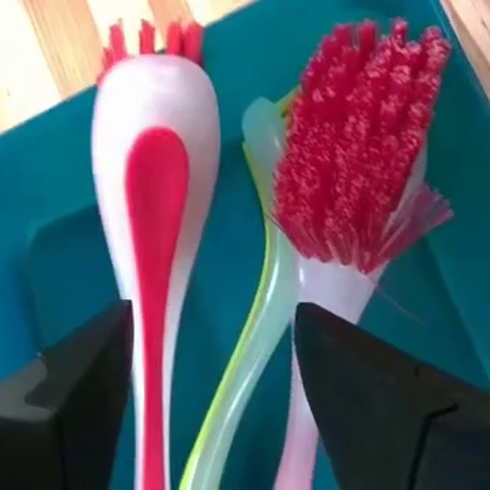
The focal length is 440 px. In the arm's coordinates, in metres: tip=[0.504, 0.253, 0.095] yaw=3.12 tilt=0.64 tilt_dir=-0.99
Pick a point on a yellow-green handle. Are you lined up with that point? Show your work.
Yellow-green handle: at (279, 287)
Where the gripper would land, going straight down: (270, 325)
Error right in the picture ≈ 0.004 m
Error up in the picture ≈ 0.013 m
Picture right, in the arm's axes = (cos(yaw), sin(yaw)) = (cos(3.12), sin(3.12)) = (-1.000, 0.022)
Picture up, in the arm's axes = (-sin(yaw), cos(yaw)) = (-0.022, -1.000)
Move = error right × picture right + error up × picture up = 0.004 × (-1.000, 0.022) + 0.013 × (-0.022, -1.000) = (-0.004, -0.013) m
New position = tip + move = (0.504, 0.253) + (-0.004, -0.013) = (0.500, 0.240) m
Length of the move = √((-0.004)² + (-0.013)²) = 0.014 m
Lined up (within 0.02 m)? 0.014 < 0.02, so yes
